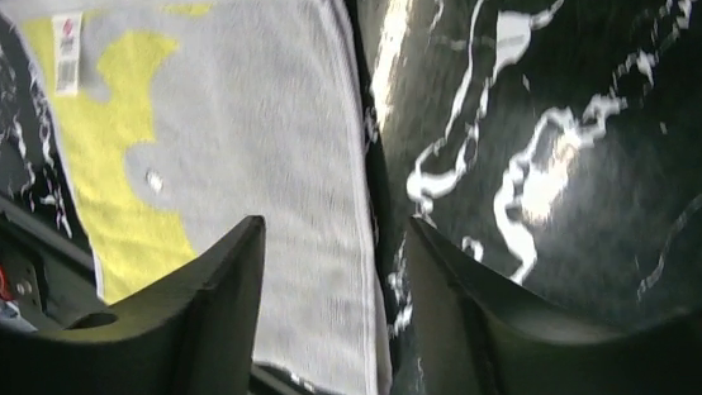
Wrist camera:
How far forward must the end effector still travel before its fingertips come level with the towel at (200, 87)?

12 centimeters

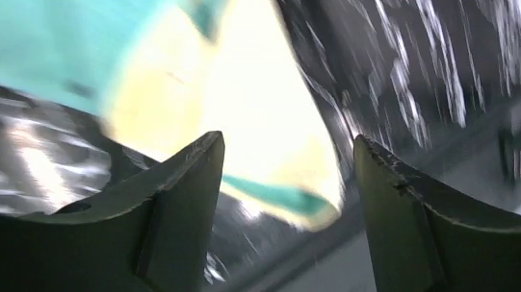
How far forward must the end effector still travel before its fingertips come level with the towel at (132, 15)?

13 centimeters

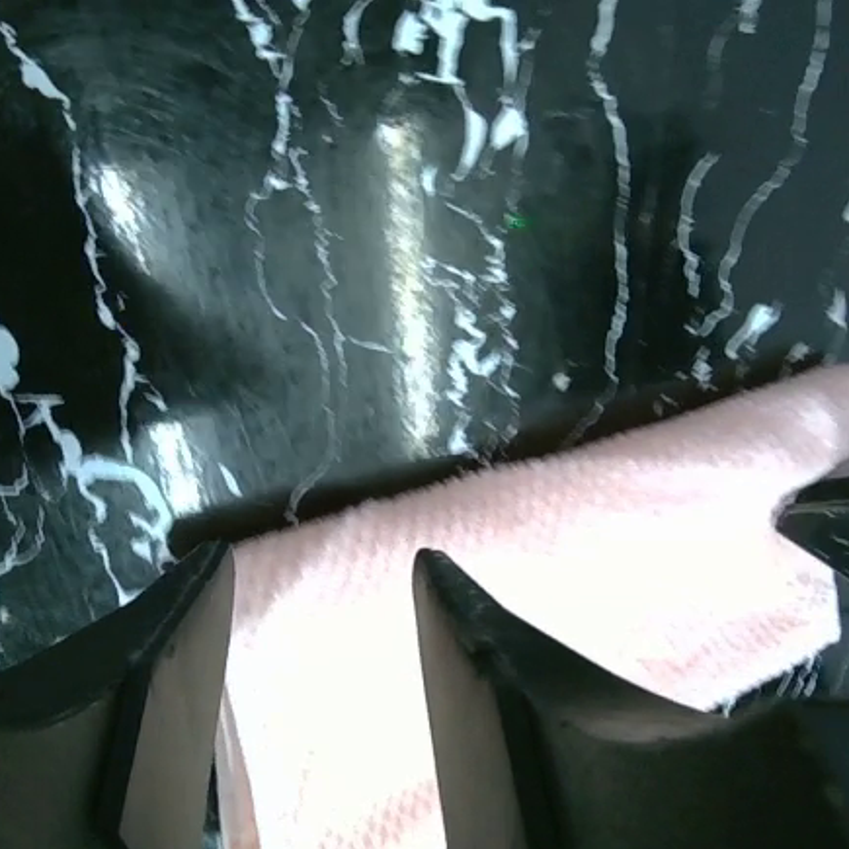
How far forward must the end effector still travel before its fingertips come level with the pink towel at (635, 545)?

5 centimeters

